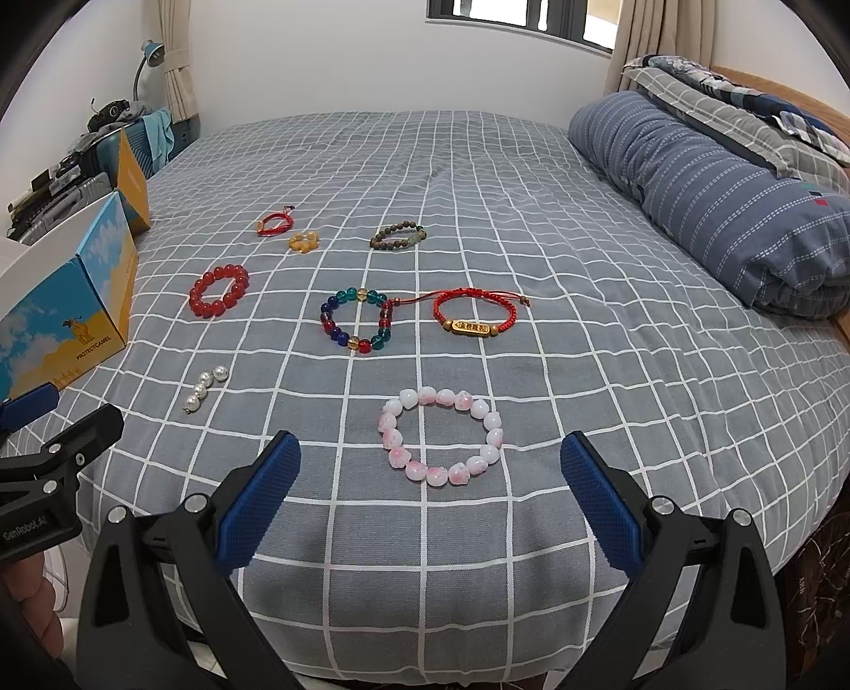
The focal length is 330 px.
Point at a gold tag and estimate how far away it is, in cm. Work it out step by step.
Position in the image: (461, 327)
Edge pixels: (451, 326), (490, 330)
Size in the image = sqrt((490 - 451)^2 + (330 - 326)^2) = 39 px
Actual size ≈ 3.1 cm
Depth = focal length * actual size / size in the image = 330 * 3.1 / 39 = 26.2 cm
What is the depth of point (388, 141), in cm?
78.6
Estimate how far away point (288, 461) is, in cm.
9.9
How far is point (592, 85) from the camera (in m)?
0.821
